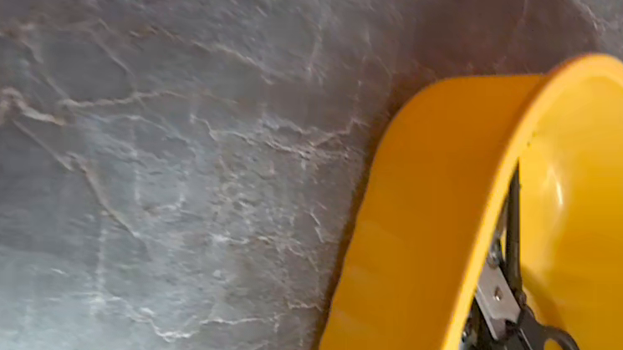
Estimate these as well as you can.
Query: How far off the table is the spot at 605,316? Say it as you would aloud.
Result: Four centimetres
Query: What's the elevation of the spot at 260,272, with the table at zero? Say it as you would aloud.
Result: Zero centimetres
